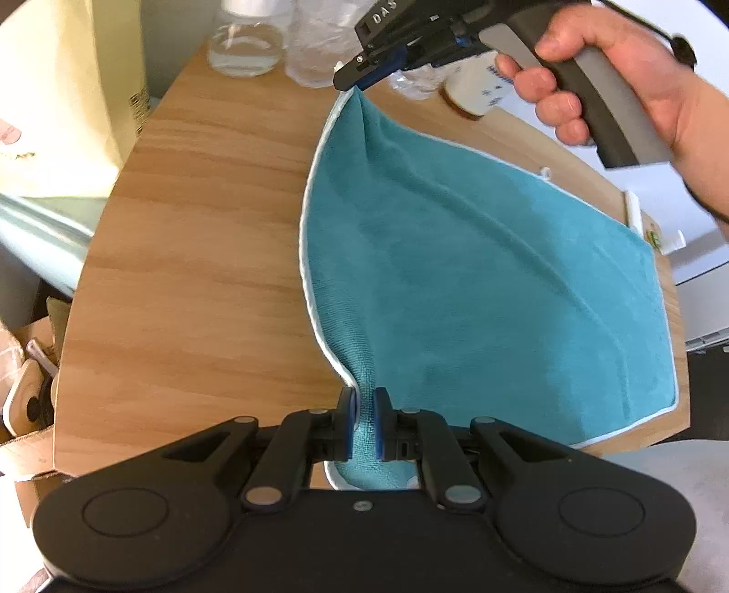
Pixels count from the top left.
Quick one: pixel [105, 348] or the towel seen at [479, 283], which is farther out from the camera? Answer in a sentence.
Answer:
Seen from the camera, of the towel seen at [479, 283] and pixel [105, 348] the further one is the towel seen at [479, 283].
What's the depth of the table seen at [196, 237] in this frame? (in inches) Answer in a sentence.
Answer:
Measured from the camera, the table seen at [196, 237] is 8.3in away.
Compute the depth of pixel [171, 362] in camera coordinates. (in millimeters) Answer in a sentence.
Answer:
Seen from the camera, pixel [171, 362] lies at a depth of 187mm.
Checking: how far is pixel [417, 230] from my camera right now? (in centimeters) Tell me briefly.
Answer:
Along the camera's viewing axis, pixel [417, 230] is 28.0cm out.
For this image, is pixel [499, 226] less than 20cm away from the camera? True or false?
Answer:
false
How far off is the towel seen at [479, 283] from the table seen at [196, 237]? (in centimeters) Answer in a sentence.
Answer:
The table seen at [196, 237] and the towel seen at [479, 283] sit about 23.3cm from each other.
